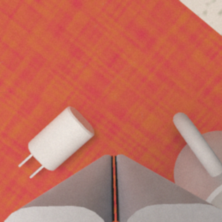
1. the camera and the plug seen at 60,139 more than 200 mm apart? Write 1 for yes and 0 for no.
1
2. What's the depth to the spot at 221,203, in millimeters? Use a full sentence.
Relative to the camera, the spot at 221,203 sits at a depth of 284 mm.
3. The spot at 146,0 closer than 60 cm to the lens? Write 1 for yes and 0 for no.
1
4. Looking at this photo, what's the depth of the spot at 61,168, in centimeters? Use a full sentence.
The camera sees the spot at 61,168 at a depth of 28.6 cm.
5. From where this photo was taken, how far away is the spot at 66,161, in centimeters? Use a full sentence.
From the viewpoint of this photo, the spot at 66,161 is 28.4 cm away.
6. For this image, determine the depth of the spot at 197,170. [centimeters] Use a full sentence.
The spot at 197,170 sits 23.0 cm from the camera.
